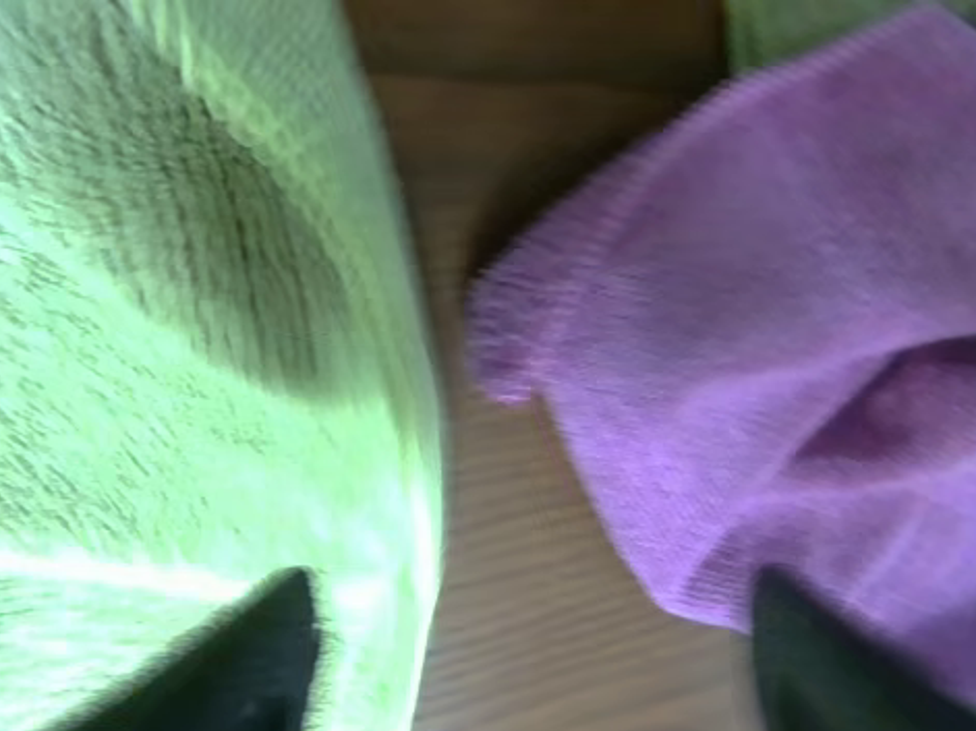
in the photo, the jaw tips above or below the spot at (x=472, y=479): below
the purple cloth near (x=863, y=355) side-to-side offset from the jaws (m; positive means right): +0.080
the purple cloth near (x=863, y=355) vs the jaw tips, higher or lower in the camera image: higher
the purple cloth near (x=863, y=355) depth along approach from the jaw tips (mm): 75
